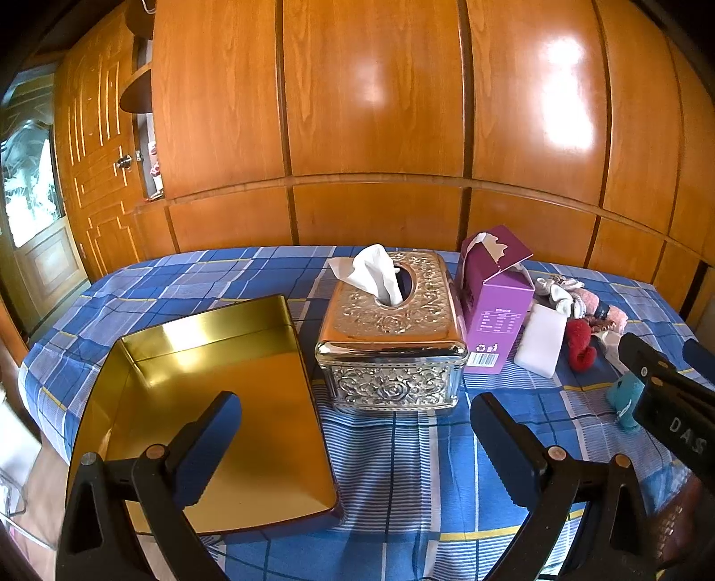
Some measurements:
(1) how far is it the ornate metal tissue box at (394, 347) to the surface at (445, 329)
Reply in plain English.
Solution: The distance from the ornate metal tissue box at (394, 347) to the surface at (445, 329) is 4.2 centimeters.
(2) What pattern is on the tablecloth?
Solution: Blue and white plaid
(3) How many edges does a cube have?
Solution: Twelve edges
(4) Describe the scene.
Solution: A table with a checked cloth holds a shiny gold tray, an ornate metal tissue box, a purple carton and a cluster of small soft-looking items. Dark gripper jaws reach in from the bottom and right edges. Behind the table are glossy wooden panels, with a carved wooden door to the left.
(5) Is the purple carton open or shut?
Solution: Open
